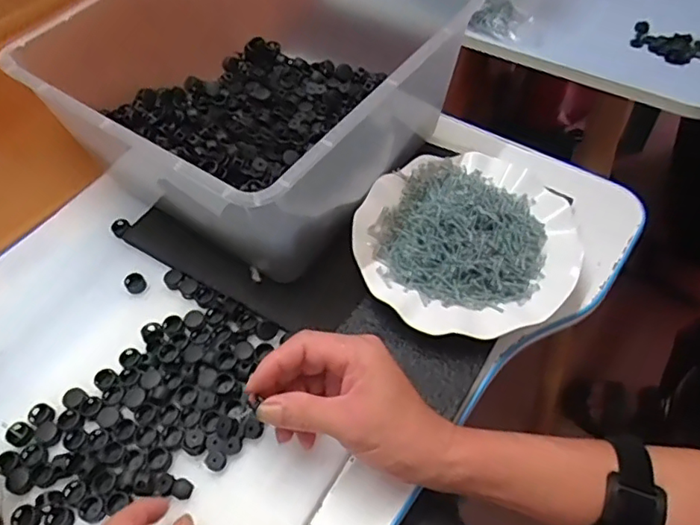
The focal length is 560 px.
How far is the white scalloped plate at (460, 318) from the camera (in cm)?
47.3
